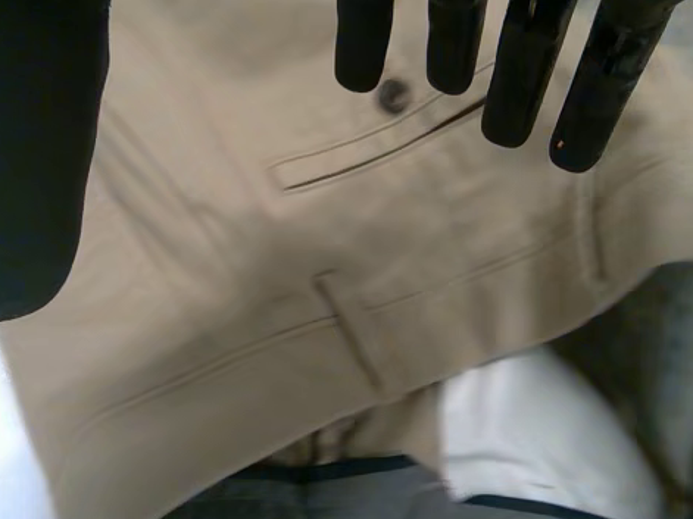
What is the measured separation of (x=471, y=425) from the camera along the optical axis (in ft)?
0.909

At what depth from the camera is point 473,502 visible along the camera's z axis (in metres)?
0.251

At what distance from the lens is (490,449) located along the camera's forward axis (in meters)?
0.273

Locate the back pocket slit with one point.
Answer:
(370, 150)

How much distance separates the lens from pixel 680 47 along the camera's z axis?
24.03 inches

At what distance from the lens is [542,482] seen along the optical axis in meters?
0.273

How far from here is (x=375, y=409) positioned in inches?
10.36
